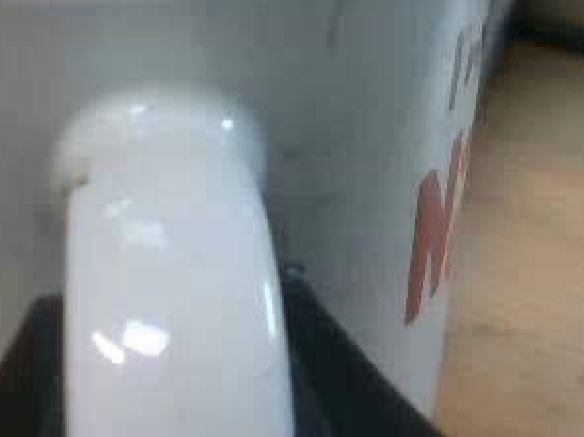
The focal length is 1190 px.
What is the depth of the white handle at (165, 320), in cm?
8.9
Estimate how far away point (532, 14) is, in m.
0.44
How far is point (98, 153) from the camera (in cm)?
10.3
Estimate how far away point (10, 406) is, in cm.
8.4
